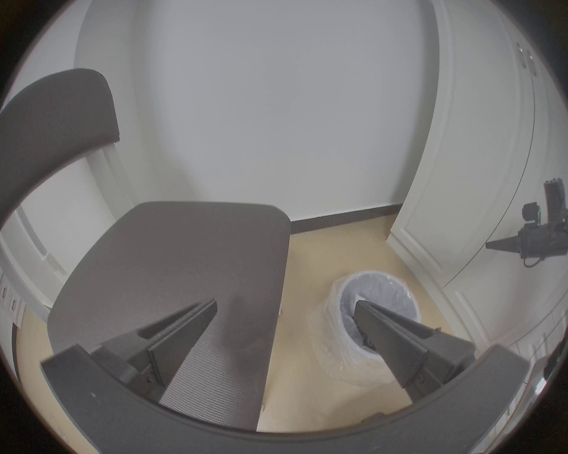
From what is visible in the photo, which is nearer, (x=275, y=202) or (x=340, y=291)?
(x=340, y=291)

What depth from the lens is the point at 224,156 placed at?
1.657 feet

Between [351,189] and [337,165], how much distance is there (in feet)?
0.59

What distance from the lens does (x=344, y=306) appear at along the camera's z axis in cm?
34.4

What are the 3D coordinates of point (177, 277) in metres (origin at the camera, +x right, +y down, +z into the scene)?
(-0.118, 0.055, 0.142)

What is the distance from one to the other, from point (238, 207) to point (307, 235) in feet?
2.04

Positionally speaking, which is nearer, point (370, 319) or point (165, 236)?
point (370, 319)

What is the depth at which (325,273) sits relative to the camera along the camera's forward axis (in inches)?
25.59

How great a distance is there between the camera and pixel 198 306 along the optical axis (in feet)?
0.26

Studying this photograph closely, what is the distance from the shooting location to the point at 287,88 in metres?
0.40

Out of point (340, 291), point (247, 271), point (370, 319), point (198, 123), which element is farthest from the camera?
point (198, 123)

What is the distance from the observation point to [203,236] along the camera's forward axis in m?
0.19

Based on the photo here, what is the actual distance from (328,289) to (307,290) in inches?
3.51

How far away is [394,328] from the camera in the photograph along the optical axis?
0.05 m

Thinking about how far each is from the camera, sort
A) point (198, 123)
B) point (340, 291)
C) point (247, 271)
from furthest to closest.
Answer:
point (198, 123) → point (340, 291) → point (247, 271)

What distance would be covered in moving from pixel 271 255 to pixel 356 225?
0.87m

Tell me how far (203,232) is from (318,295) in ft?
1.72

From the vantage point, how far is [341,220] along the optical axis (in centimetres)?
87.5

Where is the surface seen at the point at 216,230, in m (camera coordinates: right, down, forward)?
(-0.094, 0.004, 0.203)

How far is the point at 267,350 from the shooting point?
103 mm

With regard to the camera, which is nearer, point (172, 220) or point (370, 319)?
point (370, 319)

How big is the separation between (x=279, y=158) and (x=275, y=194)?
16.3 cm

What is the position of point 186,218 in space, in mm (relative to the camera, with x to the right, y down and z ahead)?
(-162, -16, 226)
